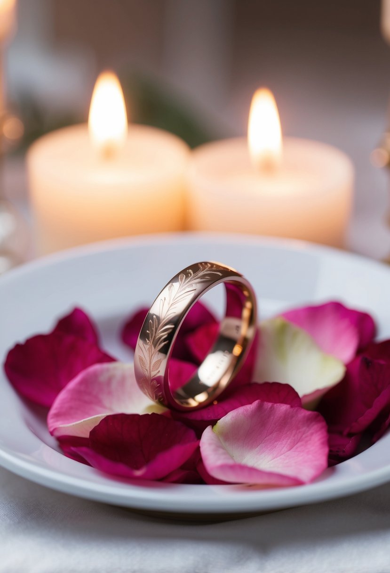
| closer to viewer the dark red rose petal at x=139, y=446 vs the spot at pixel x=45, y=176 | The dark red rose petal at x=139, y=446 |
| depth of the wedding ring at x=170, y=328 | 147 millimeters |
| the spot at pixel x=289, y=231 camera range | 217 millimeters |
| the rose petal at x=237, y=402 camera depth | 152 millimeters |
| the spot at pixel x=288, y=452 z distance from camera | 144 millimeters |
| lens-to-spot at pixel x=60, y=350 distance | 165 millimeters |
| est. distance the wedding ring at x=170, y=328 to the rose petal at x=237, y=402 | 15 millimeters |
